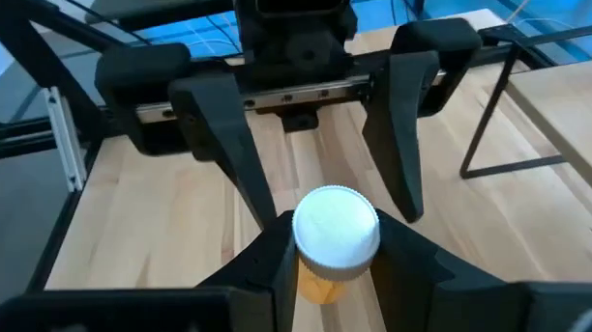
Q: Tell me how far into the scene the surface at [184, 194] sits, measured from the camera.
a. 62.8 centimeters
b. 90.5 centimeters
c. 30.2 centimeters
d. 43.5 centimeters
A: d
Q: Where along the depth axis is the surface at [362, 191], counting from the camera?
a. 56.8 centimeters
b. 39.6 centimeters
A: b
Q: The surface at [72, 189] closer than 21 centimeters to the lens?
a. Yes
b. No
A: b
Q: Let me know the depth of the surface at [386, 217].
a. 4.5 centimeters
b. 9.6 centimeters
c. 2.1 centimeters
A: b
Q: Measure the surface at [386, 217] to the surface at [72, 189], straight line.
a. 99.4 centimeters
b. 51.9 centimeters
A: b
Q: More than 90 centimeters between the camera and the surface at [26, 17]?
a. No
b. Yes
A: a
